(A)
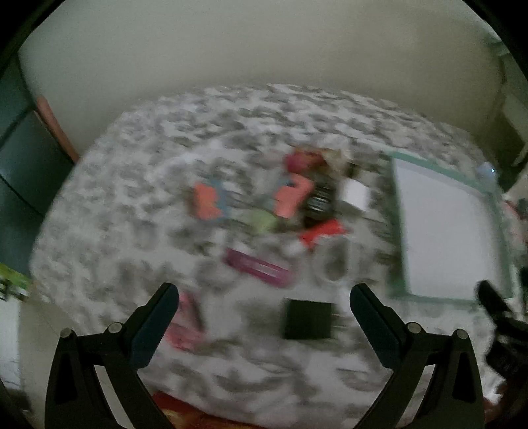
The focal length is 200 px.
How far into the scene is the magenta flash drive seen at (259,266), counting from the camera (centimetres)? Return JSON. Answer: {"value_cm": 23.2}
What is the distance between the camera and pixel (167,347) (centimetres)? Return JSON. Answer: {"value_cm": 20.2}
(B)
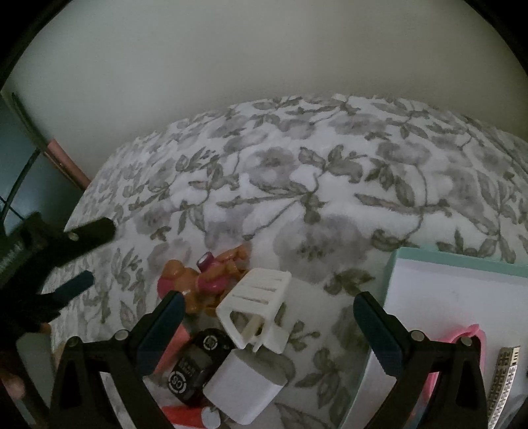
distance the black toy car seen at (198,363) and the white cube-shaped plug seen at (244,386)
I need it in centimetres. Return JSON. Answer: {"value_cm": 3.9}
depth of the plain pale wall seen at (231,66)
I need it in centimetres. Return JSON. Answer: {"value_cm": 30.5}
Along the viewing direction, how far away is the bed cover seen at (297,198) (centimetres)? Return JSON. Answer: {"value_cm": 17.7}
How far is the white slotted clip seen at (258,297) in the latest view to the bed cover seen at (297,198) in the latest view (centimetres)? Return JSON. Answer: {"value_cm": 9.9}
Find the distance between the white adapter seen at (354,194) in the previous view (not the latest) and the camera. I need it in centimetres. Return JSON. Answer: {"value_cm": 23.9}
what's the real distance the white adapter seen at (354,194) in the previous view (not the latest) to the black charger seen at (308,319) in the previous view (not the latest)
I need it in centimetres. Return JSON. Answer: {"value_cm": 16.2}
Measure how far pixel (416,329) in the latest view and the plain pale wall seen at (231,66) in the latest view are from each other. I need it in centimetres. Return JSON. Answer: {"value_cm": 48.5}
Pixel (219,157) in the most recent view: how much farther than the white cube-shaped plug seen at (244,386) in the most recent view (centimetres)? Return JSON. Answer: {"value_cm": 16.9}
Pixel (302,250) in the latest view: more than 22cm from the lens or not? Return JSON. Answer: {"value": false}
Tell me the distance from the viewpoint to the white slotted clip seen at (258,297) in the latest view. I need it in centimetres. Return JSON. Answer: {"value_cm": 11.2}
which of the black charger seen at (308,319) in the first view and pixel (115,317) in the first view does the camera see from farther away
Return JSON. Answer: {"value": "pixel (115,317) in the first view"}
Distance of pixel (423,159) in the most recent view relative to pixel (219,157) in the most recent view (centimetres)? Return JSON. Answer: {"value_cm": 26.2}
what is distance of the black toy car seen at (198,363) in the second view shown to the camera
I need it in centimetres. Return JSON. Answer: {"value_cm": 11.6}
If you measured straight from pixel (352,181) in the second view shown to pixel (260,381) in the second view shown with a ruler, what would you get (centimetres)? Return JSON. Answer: {"value_cm": 18.0}
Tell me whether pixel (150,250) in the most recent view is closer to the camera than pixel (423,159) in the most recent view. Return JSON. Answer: {"value": false}
